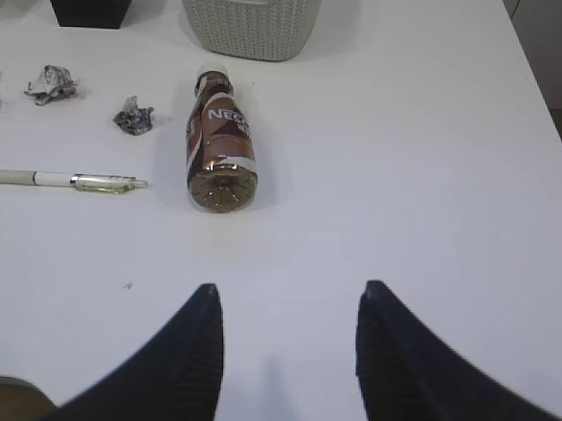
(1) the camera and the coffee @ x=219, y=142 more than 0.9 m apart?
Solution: no
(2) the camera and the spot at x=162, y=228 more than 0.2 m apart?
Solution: yes
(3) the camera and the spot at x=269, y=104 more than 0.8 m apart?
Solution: no
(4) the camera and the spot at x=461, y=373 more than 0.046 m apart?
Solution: yes
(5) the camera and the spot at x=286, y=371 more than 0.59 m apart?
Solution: no
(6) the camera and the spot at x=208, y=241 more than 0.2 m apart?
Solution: yes
